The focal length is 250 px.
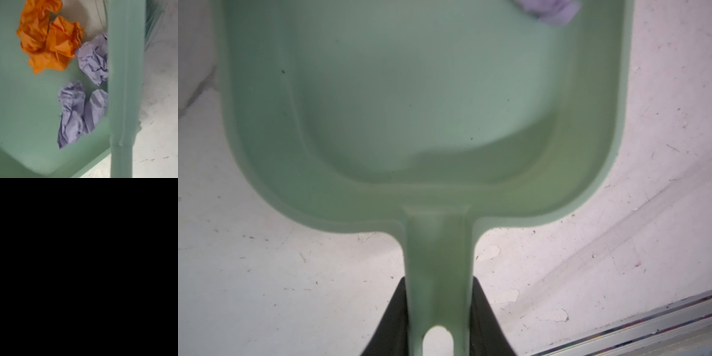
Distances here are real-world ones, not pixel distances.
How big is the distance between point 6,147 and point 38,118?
35 millimetres

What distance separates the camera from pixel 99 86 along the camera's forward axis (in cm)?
18.0

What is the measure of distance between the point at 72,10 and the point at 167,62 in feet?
0.245

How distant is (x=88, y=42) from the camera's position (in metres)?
0.181

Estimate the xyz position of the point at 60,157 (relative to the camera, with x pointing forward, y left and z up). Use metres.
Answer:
(0.194, 0.021, -0.050)

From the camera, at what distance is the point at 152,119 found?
175mm

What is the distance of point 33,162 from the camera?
0.652 feet

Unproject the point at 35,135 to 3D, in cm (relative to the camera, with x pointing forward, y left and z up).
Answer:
(19.7, 4.0, -3.4)

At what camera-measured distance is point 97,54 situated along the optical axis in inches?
6.69

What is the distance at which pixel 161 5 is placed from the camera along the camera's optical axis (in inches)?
6.45

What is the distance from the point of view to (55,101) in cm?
19.1

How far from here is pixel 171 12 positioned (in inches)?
6.40

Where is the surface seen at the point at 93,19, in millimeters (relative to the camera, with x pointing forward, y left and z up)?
(179, -4, 44)

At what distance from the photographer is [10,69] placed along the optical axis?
7.75 inches
